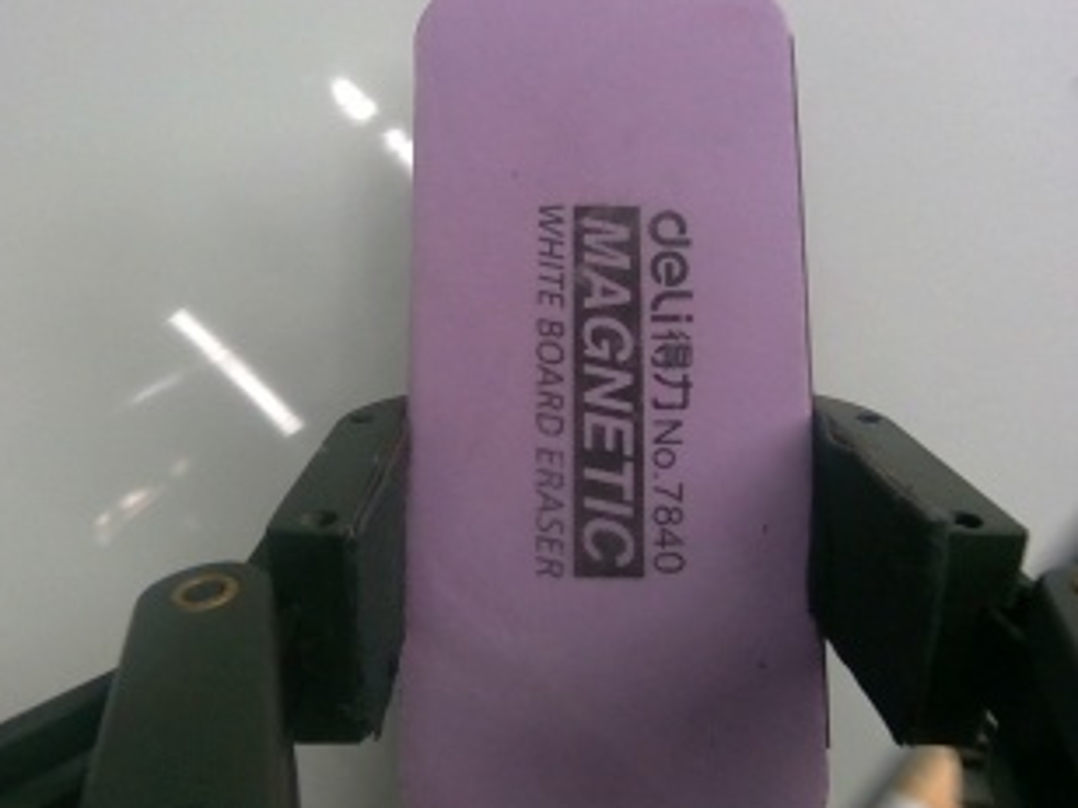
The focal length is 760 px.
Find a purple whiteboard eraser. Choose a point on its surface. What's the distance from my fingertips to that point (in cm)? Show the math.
Where the fingertips would meet: at (597, 456), depth ≈ 11.2 cm
Purple whiteboard eraser: at (614, 659), depth ≈ 8.9 cm
Ahead = object depth − fingertip depth = 8.9 − 11.2 = -2.3 cm
Right of the fingertips ≈ 0.0 cm
Down from the fingertips ≈ 2.2 cm
Distance = √(ahead² + right² + down²) = √((-2.3)² + 0.0² + 2.2²) = 3.2 cm
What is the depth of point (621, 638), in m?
0.089
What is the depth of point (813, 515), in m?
0.090
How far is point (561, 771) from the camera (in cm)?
8.8
